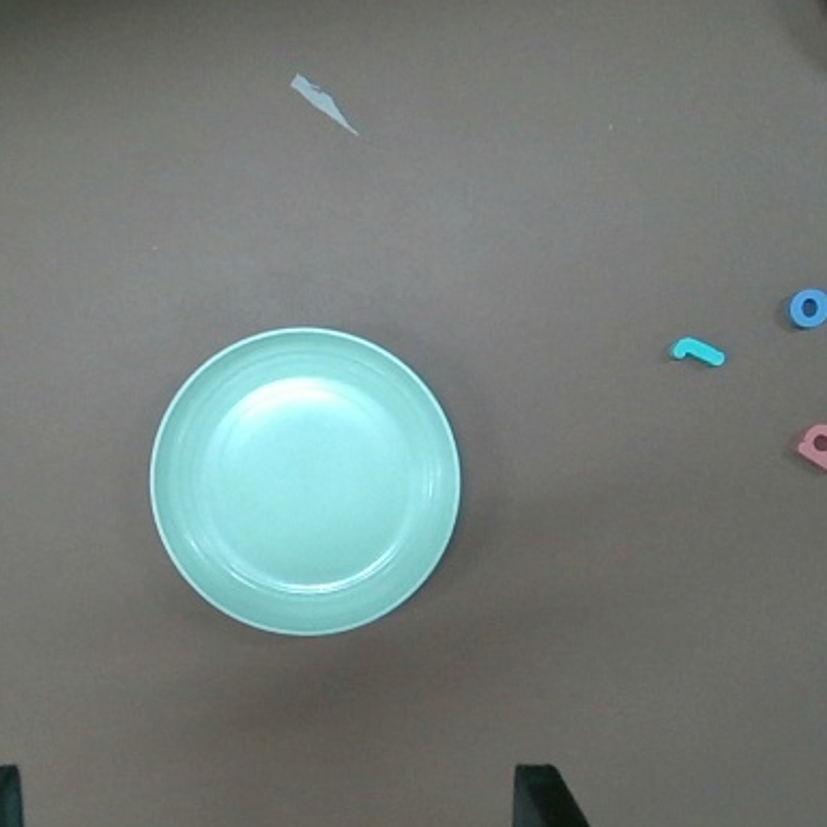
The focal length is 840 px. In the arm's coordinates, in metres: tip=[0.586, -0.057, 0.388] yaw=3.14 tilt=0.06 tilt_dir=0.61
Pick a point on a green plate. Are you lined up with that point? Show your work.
Green plate: pixel (306, 482)
Where the gripper would land: (334, 493)
Offset right in the picture ~ -0.019 m
Offset up in the picture ~ 0.007 m
Picture right, in the arm's axes = (cos(yaw), sin(yaw)) = (cos(3.14), sin(3.14)) = (-1.000, 0.002)
Picture up, in the arm's axes = (-sin(yaw), cos(yaw)) = (-0.002, -1.000)
Move = offset right * picture right + offset up * picture up = -0.019 * (-1.000, 0.002) + 0.007 * (-0.002, -1.000) = (0.019, -0.007) m
New position = tip + move = (0.586, -0.057) + (0.019, -0.007) = (0.605, -0.064) m
Length of the move = sqrt(0.019**2 + (-0.007)**2) = 0.02025 m
Lined up (within 0.02 m)? 0.02025 >= 0.02, so no
